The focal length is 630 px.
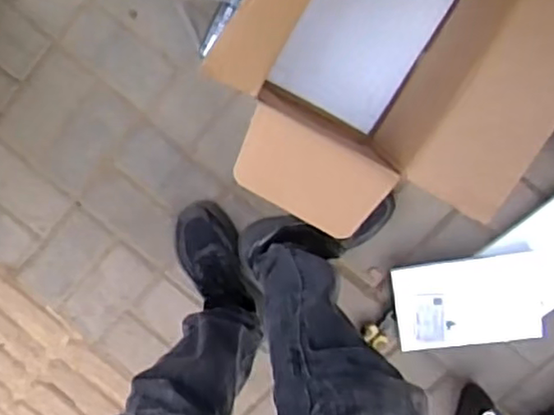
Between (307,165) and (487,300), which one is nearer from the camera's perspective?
(307,165)

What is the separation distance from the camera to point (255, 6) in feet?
1.836

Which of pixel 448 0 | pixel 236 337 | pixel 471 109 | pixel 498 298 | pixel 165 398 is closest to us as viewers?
pixel 471 109

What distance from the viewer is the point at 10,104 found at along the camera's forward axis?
39.79 inches

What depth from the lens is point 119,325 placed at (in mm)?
1129

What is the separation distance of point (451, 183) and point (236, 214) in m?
0.490

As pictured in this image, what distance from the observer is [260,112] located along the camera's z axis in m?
0.634

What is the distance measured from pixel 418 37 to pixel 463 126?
0.692ft

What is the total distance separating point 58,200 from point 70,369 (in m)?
0.334

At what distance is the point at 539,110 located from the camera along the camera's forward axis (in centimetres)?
61.3

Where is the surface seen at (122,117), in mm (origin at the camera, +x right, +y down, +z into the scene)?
(-263, -153, 1028)

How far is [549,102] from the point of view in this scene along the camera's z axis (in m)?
0.609

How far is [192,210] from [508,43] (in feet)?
1.839

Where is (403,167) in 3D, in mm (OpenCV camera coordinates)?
(121, -42, 674)

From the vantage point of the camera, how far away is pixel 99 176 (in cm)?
105.4

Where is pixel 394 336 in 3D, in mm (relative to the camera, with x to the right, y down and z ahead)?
(184, 213, 1124)

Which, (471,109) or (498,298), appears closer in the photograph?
(471,109)

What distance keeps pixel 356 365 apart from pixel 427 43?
394 millimetres

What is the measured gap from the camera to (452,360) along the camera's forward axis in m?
1.157

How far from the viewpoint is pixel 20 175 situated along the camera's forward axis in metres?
1.040

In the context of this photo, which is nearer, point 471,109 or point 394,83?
point 471,109

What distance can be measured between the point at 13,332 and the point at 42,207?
0.854 ft

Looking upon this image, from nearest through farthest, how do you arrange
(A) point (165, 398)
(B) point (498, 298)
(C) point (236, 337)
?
(A) point (165, 398) < (C) point (236, 337) < (B) point (498, 298)
